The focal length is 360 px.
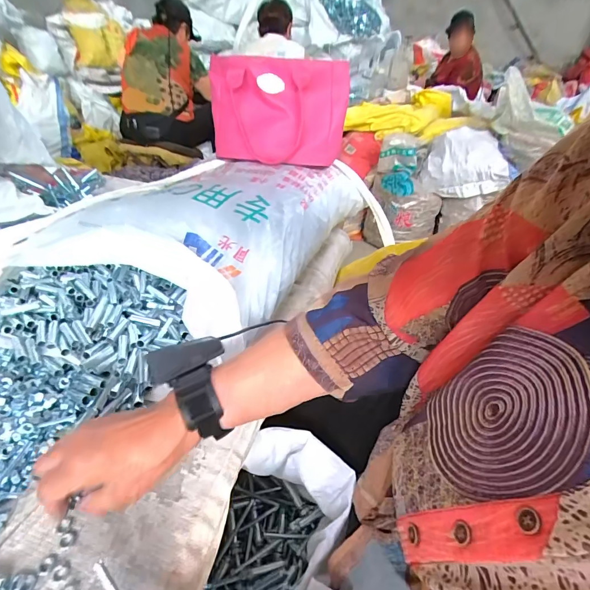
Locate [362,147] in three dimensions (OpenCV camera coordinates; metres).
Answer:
(0.341, -0.744, 1.836)

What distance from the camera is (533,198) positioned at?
0.226 m

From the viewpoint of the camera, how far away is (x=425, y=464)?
0.267 metres

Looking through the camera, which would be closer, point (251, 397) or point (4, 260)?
point (251, 397)

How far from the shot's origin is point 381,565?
1.089 ft

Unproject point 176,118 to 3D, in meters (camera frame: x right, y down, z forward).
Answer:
(-0.638, -0.948, 1.961)

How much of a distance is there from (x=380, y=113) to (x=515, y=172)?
0.712 m

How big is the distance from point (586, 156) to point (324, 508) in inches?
18.23

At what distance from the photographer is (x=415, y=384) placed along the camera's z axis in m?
0.332

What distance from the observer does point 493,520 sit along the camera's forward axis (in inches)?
8.14

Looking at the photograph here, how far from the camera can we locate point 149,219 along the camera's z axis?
1.944 ft

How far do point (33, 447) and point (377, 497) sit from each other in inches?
14.43

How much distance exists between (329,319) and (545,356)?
174 millimetres

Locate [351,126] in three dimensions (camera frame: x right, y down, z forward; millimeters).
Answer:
(294, -871, 1884)

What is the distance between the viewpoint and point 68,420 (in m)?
0.412

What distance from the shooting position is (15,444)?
0.379 m

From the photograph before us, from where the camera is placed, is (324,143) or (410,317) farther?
(324,143)

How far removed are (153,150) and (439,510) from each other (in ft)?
6.772

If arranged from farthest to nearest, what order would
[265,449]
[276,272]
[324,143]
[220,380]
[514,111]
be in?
[514,111], [324,143], [276,272], [265,449], [220,380]

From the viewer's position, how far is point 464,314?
0.906 ft

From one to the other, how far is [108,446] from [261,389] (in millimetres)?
136

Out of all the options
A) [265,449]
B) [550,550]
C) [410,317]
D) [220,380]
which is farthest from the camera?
[265,449]

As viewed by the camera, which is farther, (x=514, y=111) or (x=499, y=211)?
(x=514, y=111)
